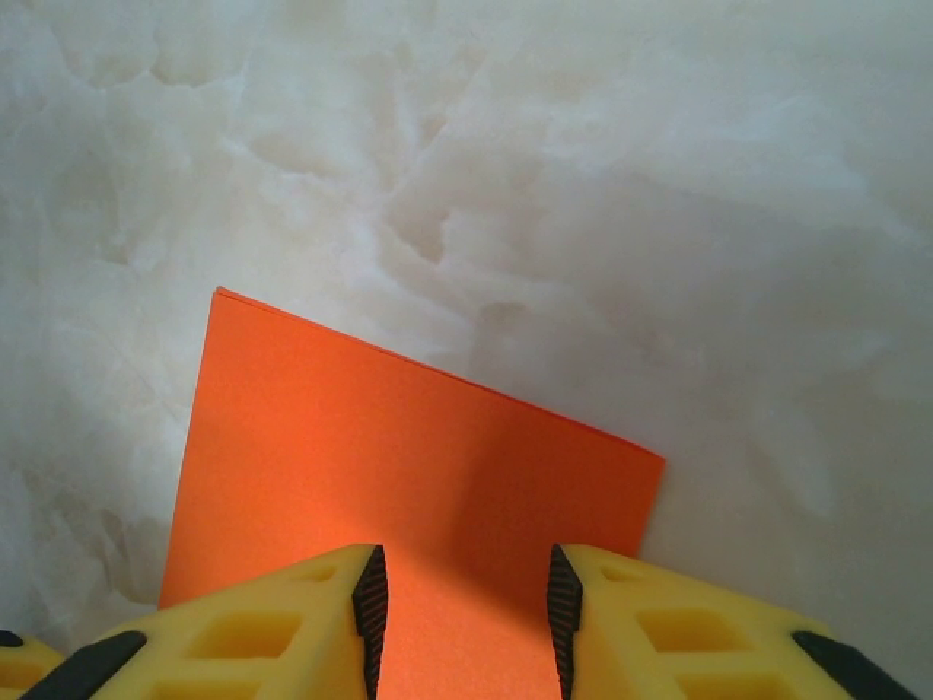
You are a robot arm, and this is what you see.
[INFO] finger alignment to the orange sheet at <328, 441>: 2.8 centimeters left / 0.8 centimeters up
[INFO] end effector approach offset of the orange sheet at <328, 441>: 2.7 centimeters
